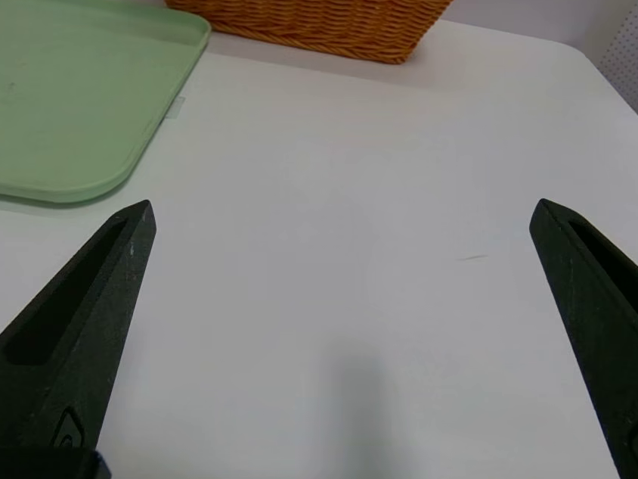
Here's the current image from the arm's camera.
Input: How far from the camera would you say pixel (194,2) is?
Output: 16.7 inches
Input: How far into the scene is pixel (365,253), counting from the camera?
Output: 10.3 inches
Input: Less than 20 inches from the camera: is that where pixel (386,340) is? Write 1 for yes and 0 for no.
Output: 1
Input: What's the camera's distance to pixel (246,437)?
Output: 6.9 inches
Input: Estimate the camera's range to pixel (439,61).
Output: 19.3 inches
Input: I need to know if pixel (277,129) is closer than 30 inches to the camera. Write 1 for yes and 0 for no.
Output: 1
